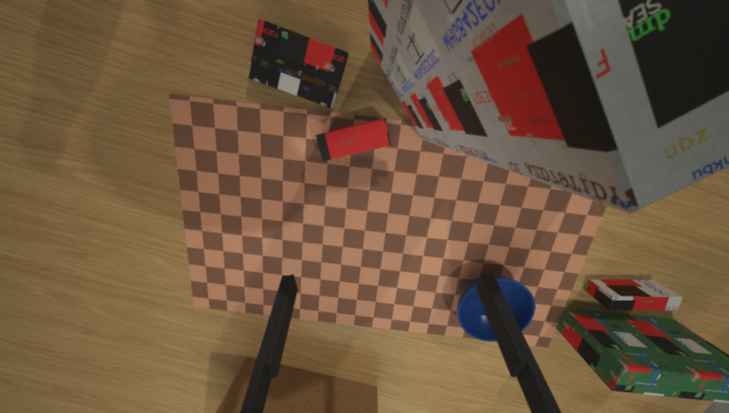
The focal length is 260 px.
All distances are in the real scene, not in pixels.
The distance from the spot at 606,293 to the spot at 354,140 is 25 cm.
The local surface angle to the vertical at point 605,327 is 0°.
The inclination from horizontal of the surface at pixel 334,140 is 0°.
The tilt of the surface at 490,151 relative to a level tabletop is 90°.
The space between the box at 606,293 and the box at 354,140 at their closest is 22 cm.
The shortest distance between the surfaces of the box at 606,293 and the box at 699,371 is 2 cm.
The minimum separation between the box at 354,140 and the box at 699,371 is 23 cm.
